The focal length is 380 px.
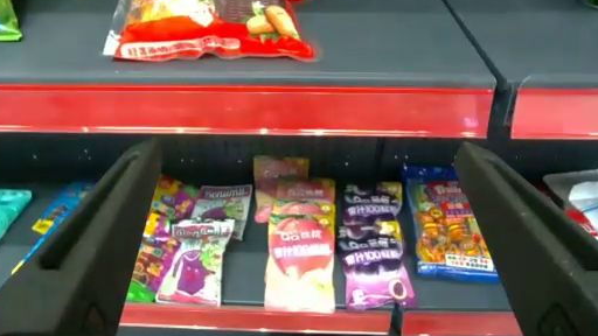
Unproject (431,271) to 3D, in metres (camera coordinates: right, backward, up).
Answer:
(0.213, -0.624, -0.167)

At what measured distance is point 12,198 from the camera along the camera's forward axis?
732 millimetres

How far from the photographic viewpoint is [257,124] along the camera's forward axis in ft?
1.010

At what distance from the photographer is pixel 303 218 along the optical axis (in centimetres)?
66.3

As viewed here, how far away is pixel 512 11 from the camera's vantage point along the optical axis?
41.9 centimetres

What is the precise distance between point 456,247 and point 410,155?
0.655ft

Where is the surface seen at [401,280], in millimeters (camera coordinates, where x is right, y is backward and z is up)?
(162, -616, -181)

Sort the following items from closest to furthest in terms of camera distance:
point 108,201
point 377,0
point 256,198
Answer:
point 108,201, point 377,0, point 256,198

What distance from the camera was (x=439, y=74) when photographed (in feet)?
1.030

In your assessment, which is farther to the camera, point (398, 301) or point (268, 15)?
point (398, 301)

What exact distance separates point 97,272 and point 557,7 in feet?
1.681

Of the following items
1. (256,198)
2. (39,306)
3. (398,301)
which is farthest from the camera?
(256,198)

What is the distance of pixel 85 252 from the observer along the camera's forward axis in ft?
0.255

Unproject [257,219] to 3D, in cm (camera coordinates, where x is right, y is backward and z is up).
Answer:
(-7.7, -69.6, -9.6)

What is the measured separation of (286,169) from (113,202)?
67.2cm

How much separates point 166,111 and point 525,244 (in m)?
0.274

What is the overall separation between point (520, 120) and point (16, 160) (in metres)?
0.911

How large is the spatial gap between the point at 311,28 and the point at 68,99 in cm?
23.0

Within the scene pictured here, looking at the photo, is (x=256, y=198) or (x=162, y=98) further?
(x=256, y=198)

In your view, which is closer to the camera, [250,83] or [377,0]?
[250,83]

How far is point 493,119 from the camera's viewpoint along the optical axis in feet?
1.046

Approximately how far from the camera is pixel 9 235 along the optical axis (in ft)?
2.315

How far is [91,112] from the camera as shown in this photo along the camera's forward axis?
1.008 ft
